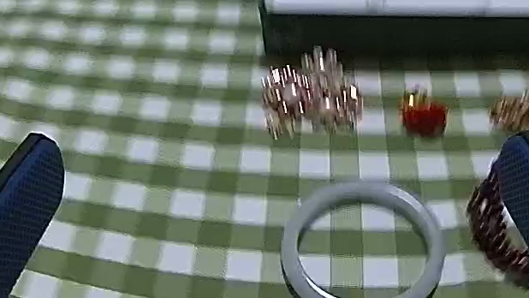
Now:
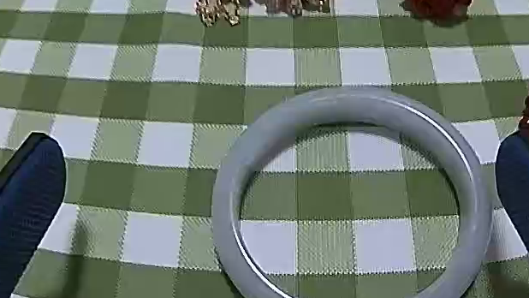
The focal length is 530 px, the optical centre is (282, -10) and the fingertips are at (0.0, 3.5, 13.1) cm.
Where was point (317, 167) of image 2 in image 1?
[343, 226]
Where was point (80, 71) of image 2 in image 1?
[190, 161]
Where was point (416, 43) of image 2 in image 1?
[408, 151]
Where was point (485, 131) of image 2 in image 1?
[446, 208]
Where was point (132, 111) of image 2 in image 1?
[227, 188]
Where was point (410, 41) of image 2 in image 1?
[404, 150]
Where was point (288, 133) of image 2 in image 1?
[326, 206]
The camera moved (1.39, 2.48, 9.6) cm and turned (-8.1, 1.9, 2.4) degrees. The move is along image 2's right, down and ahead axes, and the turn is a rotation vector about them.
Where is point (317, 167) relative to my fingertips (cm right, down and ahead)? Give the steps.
Match in image 1: (343, 226)
Lens distortion: too large to triangulate
Estimated depth ~ 13.5 cm
Right of the camera ~ 0.9 cm
Down from the camera ~ 4.7 cm
Offset = (right, down, depth) - fingertips = (0.9, 4.7, 13.5) - (0.0, 3.5, 13.1) = (0.9, 1.2, 0.4) cm
Would closing now pinch that exact spot? maybe
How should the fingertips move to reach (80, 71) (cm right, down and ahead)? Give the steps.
Match in image 1: (190, 161)
Lens distortion: large, but it has little effect on this depth
Without the rotation = (190, 161) rotated by (8.1, -1.9, -2.4) degrees = (181, 86)
Parallax in x = 181 - 80 = 101 px
Pixels from centre = 181 - 282 = -101 px
Depth = (focal length * move right - pixels from centre * move ahead) / parallax = (530 * 1.39 - (-101) * 9.6) / 101 = (736.7 - (-969.6)) / 101 = 1706.3 / 101 = 16.9 cm
Right of the camera ~ -6.9 cm
Down from the camera ~ 2.7 cm
Offset = (right, down, depth) - fingertips = (-6.9, 2.7, 16.9) - (0.0, 3.5, 13.1) = (-6.9, -0.8, 3.8) cm
Would closing now pinch that exact spot? no
